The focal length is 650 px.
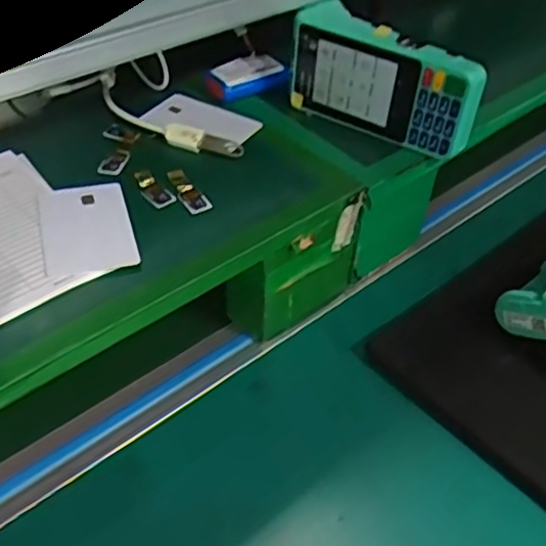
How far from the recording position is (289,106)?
541mm

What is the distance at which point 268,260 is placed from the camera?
0.438 meters

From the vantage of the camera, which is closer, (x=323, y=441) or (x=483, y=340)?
(x=323, y=441)

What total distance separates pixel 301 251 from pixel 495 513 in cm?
21.2

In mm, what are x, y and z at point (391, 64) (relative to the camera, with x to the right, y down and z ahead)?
(85, -150, 474)

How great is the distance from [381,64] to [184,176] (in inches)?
6.51

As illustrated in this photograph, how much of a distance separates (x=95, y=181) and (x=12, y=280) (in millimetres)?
105

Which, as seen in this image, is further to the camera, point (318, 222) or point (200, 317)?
point (200, 317)

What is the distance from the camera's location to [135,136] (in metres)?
0.496

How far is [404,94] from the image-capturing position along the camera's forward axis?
0.482 m

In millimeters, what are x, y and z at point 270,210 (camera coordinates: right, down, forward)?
(-2, -43, 448)

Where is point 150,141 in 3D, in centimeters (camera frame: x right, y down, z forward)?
(-9.1, -9.8, 49.2)

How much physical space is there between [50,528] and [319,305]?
0.808 ft

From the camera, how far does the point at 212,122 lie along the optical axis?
0.516m

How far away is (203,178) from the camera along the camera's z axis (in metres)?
0.463

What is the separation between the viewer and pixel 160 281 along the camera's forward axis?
387mm

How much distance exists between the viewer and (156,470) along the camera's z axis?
0.407 m

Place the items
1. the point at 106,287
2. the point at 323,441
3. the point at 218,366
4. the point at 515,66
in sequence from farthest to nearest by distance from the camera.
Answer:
the point at 515,66, the point at 218,366, the point at 323,441, the point at 106,287

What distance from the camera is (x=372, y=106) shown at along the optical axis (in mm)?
504

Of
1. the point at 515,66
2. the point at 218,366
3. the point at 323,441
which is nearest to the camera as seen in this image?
the point at 323,441

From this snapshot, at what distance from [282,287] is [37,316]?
0.169m

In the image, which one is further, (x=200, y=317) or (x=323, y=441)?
(x=200, y=317)
